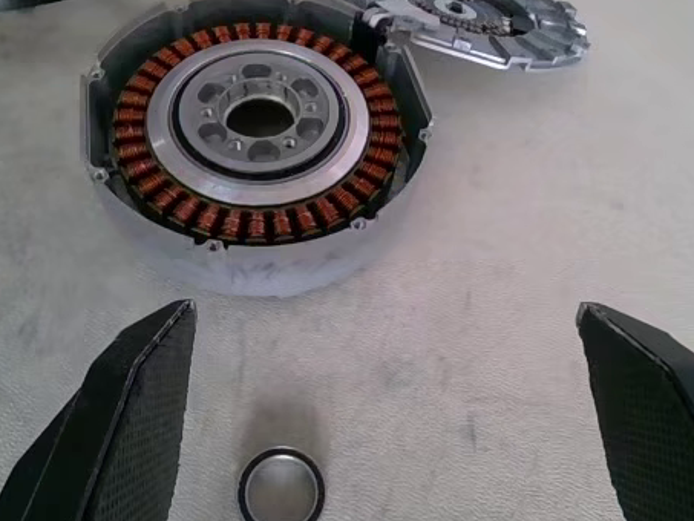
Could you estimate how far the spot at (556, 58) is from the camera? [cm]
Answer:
20.0 cm
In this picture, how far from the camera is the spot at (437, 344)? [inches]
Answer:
5.9 in
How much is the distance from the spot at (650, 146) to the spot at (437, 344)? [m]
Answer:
0.105 m
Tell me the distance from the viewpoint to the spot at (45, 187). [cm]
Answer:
16.2 cm
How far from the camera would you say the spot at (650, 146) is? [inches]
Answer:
7.7 in
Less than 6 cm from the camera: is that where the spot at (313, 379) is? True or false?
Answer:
false
